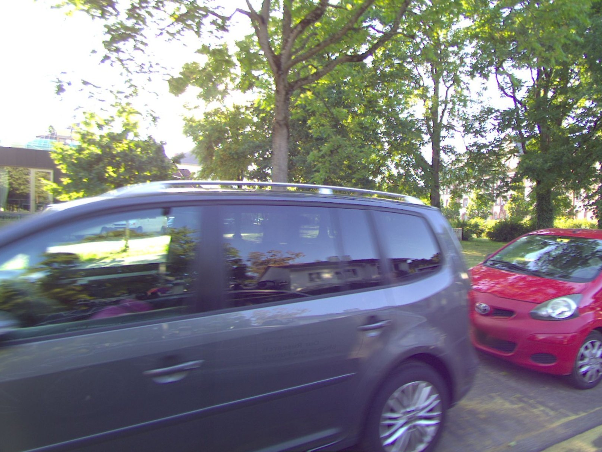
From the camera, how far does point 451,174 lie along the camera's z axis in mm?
33368

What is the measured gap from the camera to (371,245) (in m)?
2.15

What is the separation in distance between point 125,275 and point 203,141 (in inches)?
907

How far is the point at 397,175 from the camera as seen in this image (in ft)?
65.5

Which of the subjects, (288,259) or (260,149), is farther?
(260,149)

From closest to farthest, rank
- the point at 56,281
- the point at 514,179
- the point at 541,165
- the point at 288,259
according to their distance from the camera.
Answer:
the point at 288,259 → the point at 56,281 → the point at 541,165 → the point at 514,179

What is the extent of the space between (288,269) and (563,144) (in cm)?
1942

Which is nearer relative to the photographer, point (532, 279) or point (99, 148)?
point (532, 279)

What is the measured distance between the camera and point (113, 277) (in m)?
2.93

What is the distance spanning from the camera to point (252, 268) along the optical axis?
10.6 feet

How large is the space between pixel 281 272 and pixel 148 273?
3.51 ft

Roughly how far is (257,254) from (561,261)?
14.6 ft

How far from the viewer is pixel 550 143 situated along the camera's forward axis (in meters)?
16.8

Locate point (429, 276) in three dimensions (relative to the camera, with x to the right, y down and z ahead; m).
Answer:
(0.82, 0.31, 2.31)

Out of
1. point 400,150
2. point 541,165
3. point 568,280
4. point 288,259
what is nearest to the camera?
point 288,259

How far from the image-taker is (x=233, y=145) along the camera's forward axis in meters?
23.3

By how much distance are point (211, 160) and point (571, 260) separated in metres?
24.4

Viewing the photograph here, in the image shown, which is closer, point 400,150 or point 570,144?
point 570,144

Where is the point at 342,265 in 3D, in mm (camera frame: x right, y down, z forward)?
(251, 228, 2210)

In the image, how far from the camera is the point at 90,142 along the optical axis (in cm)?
1412

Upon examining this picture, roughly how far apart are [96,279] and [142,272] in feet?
1.02

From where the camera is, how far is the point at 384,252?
7.26 ft

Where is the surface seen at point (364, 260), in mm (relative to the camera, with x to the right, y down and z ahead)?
(388, 205, 2248)
